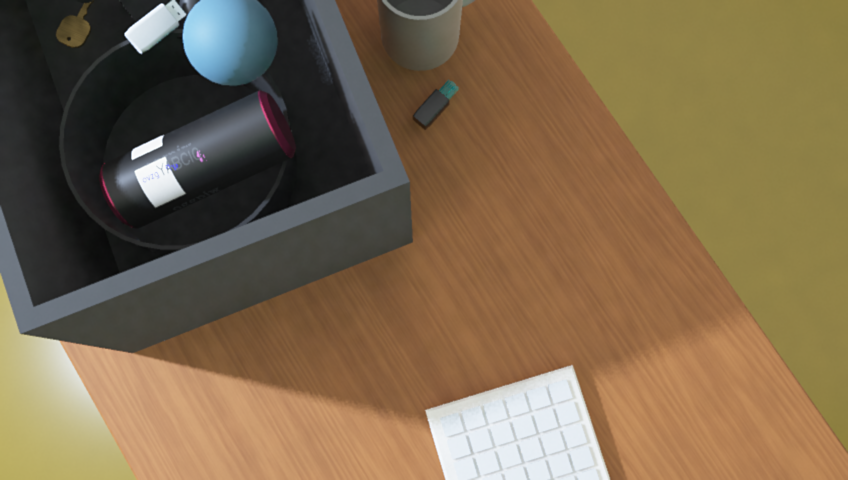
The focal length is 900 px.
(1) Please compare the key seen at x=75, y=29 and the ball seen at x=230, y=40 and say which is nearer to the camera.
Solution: the ball
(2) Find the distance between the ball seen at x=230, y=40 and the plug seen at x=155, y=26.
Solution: 8.8 centimetres
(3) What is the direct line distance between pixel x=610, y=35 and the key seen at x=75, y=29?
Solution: 109.9 centimetres
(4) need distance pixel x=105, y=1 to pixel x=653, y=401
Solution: 60.9 centimetres
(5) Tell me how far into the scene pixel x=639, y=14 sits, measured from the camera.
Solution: 167.9 centimetres
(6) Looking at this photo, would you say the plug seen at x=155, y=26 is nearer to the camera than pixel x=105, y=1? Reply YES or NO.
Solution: YES
